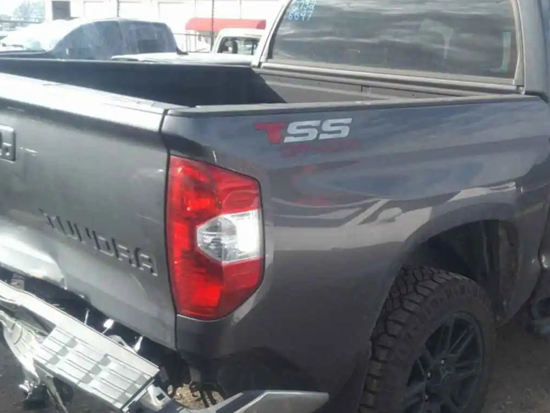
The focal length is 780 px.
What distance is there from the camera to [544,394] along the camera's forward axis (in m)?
4.01

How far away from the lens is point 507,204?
3204 mm

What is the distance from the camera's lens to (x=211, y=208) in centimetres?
221

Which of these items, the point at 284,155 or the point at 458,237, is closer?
the point at 284,155

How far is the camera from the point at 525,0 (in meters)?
3.63

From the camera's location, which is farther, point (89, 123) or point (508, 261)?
point (508, 261)

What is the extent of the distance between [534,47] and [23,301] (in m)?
2.43

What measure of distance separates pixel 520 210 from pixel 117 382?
1.85 metres

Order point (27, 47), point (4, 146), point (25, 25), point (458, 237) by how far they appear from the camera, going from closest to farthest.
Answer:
point (4, 146) → point (458, 237) → point (27, 47) → point (25, 25)

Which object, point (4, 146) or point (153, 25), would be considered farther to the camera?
point (153, 25)

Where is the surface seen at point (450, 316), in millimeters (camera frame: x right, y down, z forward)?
(700, 437, 3053)

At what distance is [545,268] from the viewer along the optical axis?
3.62 m

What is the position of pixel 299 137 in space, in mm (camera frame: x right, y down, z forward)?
(78, -209, 2409)

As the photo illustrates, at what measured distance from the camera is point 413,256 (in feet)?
10.5

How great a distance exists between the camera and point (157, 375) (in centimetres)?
235

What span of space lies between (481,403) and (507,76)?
1526mm

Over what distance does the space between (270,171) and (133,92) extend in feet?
6.87

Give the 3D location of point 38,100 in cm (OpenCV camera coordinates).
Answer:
(-74, -33, 261)

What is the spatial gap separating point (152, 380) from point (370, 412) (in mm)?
893

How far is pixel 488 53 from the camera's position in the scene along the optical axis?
3.74 meters

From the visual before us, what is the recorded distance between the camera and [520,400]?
3940 mm

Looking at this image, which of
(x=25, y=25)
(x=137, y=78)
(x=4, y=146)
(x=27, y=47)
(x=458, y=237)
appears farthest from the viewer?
(x=25, y=25)

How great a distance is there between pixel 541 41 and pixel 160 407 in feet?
7.93
